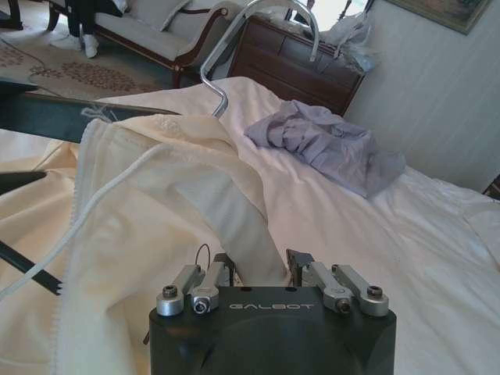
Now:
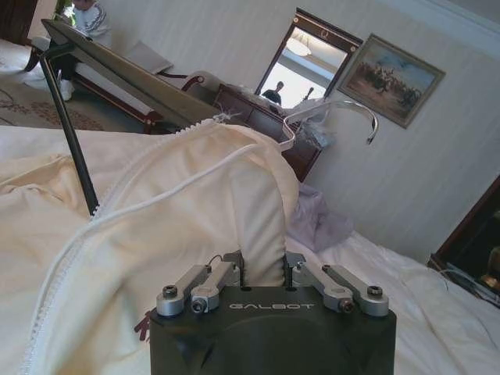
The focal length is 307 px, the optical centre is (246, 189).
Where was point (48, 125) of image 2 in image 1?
[80, 87]
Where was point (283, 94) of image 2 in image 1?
[317, 14]
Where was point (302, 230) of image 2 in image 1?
[352, 177]
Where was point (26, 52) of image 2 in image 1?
[45, 9]
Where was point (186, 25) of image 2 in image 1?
out of view
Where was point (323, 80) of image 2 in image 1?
out of view
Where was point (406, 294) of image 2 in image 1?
[469, 232]
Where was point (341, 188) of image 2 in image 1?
[387, 115]
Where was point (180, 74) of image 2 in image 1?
[203, 8]
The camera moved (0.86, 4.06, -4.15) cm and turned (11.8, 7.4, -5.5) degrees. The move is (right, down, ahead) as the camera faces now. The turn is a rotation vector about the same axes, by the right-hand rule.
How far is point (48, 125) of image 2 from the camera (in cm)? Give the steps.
Match in image 1: (80, 87)
Lens distortion: small
Corrected for the turn = (80, 87) rotated by (-11.8, -7.4, 5.5) degrees = (44, 131)
Parallax in y = 131 − 125 = 6 px, too small to triangulate
Depth by eye ≈ 225.1 cm
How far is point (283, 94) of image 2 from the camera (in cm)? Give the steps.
Match in image 1: (317, 14)
Lens distortion: small
Corrected for the turn = (317, 14) rotated by (-11.8, -7.4, 5.5) degrees = (284, 98)
Parallax in y = 98 − 94 = 4 px, too small to triangulate
Depth by eye ≈ 324.1 cm
